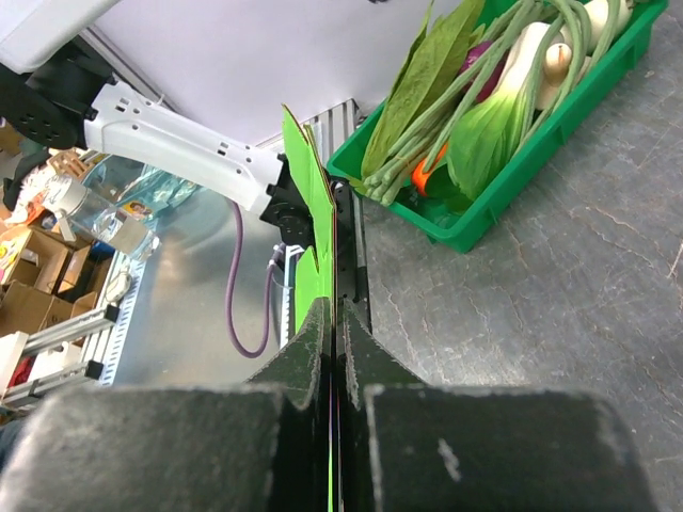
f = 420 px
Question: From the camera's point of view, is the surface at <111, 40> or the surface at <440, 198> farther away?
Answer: the surface at <111, 40>

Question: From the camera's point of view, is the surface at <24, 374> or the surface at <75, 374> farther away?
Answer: the surface at <24, 374>

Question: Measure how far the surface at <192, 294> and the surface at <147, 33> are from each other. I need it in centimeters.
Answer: 41.6 cm

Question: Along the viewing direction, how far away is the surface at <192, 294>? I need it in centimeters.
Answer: 69.3 cm

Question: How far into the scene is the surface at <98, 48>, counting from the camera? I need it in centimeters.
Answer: 63.7 cm

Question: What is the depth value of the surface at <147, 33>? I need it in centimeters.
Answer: 64.0 cm

